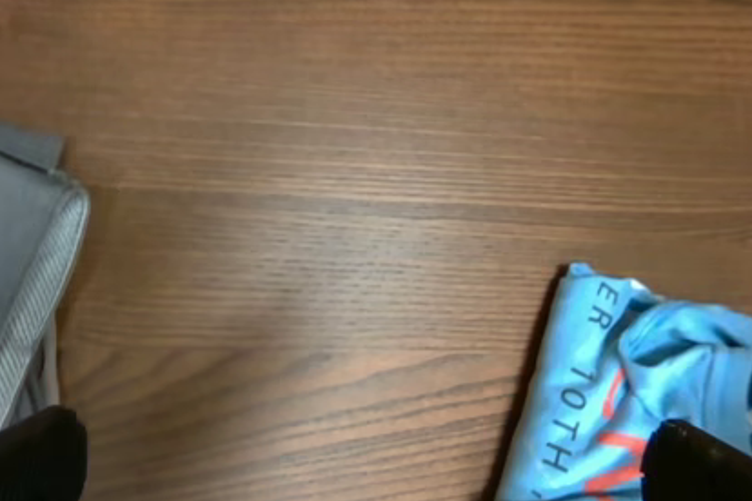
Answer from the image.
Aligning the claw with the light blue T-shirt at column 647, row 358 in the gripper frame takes 6.4 in to the right and 5.7 in down.
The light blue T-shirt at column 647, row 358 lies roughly 11.8 in from the fingertips.
